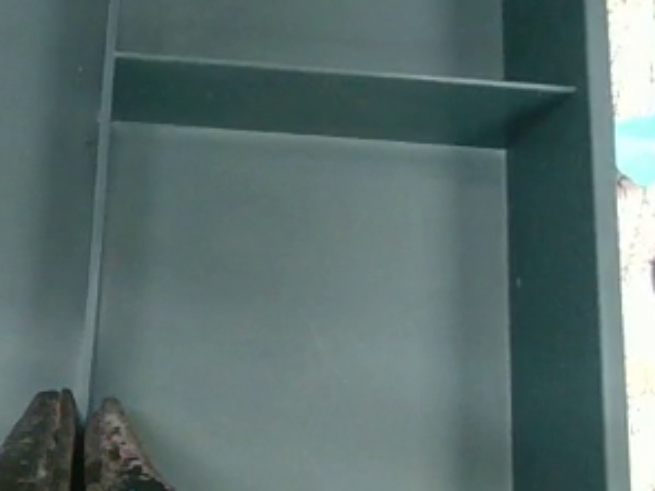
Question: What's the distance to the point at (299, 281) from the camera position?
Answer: ~6.8 in.

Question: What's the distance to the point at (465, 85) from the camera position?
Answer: ~6.5 in.

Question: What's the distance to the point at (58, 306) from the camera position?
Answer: ~6.3 in.

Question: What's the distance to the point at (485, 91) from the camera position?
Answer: ~6.6 in.

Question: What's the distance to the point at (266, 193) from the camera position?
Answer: ~6.9 in.

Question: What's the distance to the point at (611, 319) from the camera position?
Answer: ~6.2 in.

